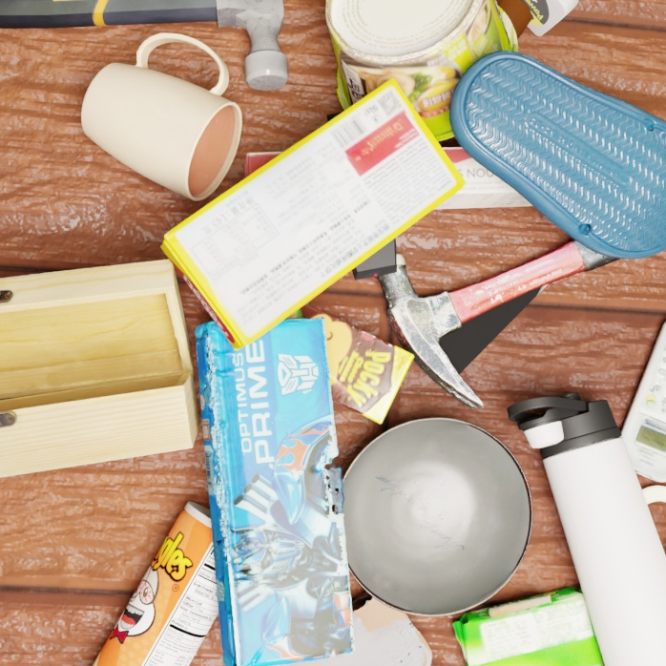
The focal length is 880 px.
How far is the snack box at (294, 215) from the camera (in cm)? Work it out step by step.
Edges: (196, 294), (430, 130)
Actual size across the view ≈ 19.7 cm
Apparent size = √((430 − 196)² + (294 − 130)²) = 286 px
Distance = focal length × actual size ÷ apparent size = 880 × 19.7 ÷ 286 = 60.6 cm
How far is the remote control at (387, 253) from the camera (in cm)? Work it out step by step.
Edges: (338, 113), (364, 278)
Actual size across the view ≈ 12.3 cm
Apparent size = √((364 − 338)² + (278 − 113)²) = 167 px
Distance = focal length × actual size ÷ apparent size = 880 × 12.3 ÷ 167 = 64.8 cm
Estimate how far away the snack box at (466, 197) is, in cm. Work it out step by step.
Edges: (245, 174), (494, 174)
Actual size across the view ≈ 19.7 cm
Apparent size = 494 − 245 = 249 px
Distance = focal length × actual size ÷ apparent size = 880 × 19.7 ÷ 249 = 69.6 cm
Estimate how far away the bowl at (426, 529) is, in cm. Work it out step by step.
Edges: (437, 417), (437, 616)
Actual size across the view ≈ 15.4 cm
Apparent size = 616 − 417 = 199 px
Distance = focal length × actual size ÷ apparent size = 880 × 15.4 ÷ 199 = 68.1 cm
